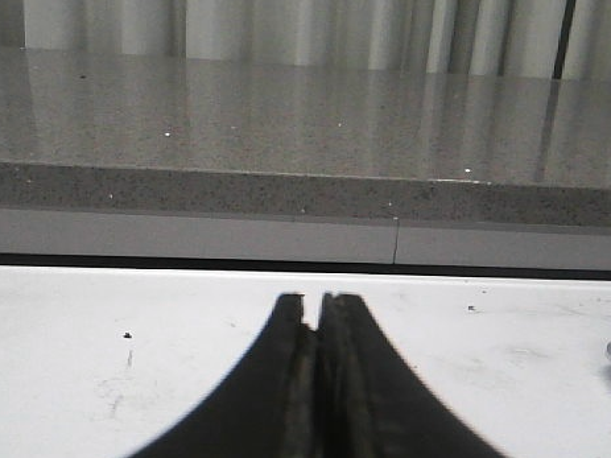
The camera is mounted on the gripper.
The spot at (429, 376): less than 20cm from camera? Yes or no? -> no
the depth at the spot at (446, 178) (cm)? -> Estimated at 58.1cm.
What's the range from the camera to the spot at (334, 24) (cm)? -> That's 117.4cm.
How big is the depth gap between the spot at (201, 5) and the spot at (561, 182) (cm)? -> Something like 54.3cm.
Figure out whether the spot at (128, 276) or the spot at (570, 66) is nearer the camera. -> The spot at (128, 276) is closer to the camera.
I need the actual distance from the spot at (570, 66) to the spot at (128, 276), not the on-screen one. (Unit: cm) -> Straight line: 95.4cm.
